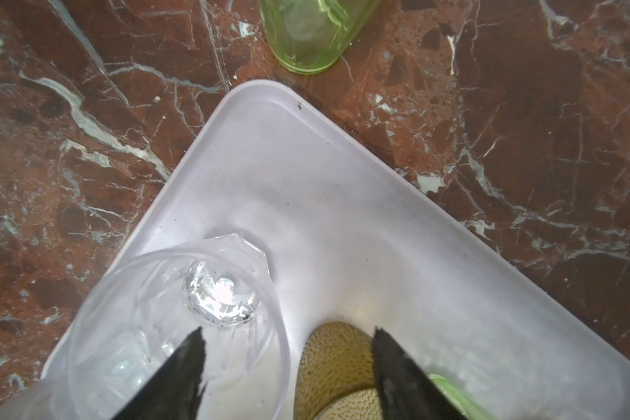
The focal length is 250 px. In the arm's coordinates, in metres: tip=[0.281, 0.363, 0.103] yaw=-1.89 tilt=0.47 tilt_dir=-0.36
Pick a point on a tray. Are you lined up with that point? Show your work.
Tray: at (372, 259)
Where the gripper would land: (285, 274)
Error right in the picture ≈ 0.066 m
Error up in the picture ≈ 0.010 m
Picture right, in the arm's axes = (cos(yaw), sin(yaw)) = (cos(-1.89), sin(-1.89)) = (-0.314, -0.949)
Picture up, in the arm's axes = (-sin(yaw), cos(yaw)) = (0.949, -0.314)
Move = error right × picture right + error up × picture up = 0.066 × (-0.314, -0.949) + 0.010 × (0.949, -0.314) = (-0.011, -0.066) m
Goal = tip + move = (0.281, 0.363) + (-0.011, -0.066) = (0.270, 0.297) m
Length of the move = √((-0.011)² + (-0.066)²) = 0.067 m
Lined up (within 0.02 m)? 0.067 ≥ 0.02, so no
